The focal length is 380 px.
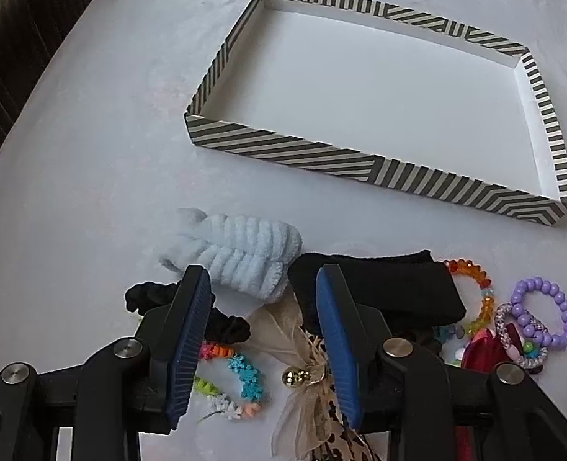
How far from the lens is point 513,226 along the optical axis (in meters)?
0.28

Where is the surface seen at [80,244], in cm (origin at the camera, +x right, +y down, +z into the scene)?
(-15.2, 1.4, 25.8)

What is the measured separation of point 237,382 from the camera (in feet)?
0.73

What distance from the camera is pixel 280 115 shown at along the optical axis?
0.32 m

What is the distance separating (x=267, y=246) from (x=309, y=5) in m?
0.31

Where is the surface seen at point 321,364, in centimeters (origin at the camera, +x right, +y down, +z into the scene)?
(2.3, 8.0, 21.7)

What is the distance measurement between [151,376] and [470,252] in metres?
0.26

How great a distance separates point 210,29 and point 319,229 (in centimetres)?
26.7

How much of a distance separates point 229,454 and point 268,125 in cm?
25.2

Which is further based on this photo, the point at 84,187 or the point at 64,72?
the point at 64,72

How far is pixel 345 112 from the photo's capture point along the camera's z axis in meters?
0.33

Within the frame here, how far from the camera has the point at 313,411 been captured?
0.668 feet

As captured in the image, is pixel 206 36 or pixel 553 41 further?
pixel 553 41

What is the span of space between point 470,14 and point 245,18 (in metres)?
0.30

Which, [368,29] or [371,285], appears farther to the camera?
[368,29]

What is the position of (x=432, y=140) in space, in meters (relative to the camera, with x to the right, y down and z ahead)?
(0.135, -0.077, 0.318)

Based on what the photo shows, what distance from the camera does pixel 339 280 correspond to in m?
0.11

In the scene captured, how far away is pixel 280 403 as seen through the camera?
0.722 feet

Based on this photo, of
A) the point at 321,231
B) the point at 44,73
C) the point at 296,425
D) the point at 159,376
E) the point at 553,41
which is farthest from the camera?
the point at 553,41

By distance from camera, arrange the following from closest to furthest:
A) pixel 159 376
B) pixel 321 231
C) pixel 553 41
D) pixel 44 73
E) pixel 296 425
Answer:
pixel 159 376 → pixel 296 425 → pixel 321 231 → pixel 44 73 → pixel 553 41

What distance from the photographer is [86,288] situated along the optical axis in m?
0.24

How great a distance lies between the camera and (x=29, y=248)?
252mm

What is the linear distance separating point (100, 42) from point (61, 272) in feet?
0.91
